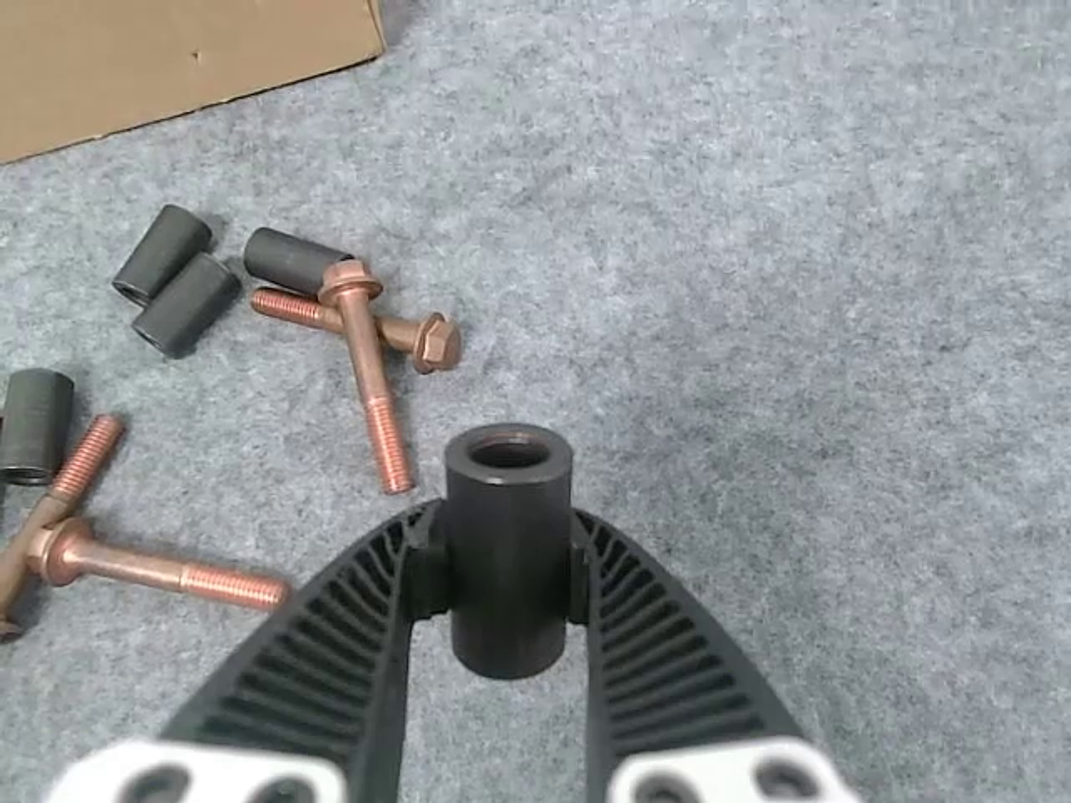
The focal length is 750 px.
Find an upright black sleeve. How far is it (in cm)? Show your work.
Pixel: (507, 539)
Opposite edges: (499, 678), (511, 424)
Span in the image = √((511 - 499)² + (678 - 424)²) = 254 px
True span ≈ 4.3 cm
Distance = focal length × true span / span in the image = 750 × 4.3 / 254 = 12.7 cm
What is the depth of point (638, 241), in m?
0.268
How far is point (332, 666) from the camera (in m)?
0.091
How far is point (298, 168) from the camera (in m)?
0.290
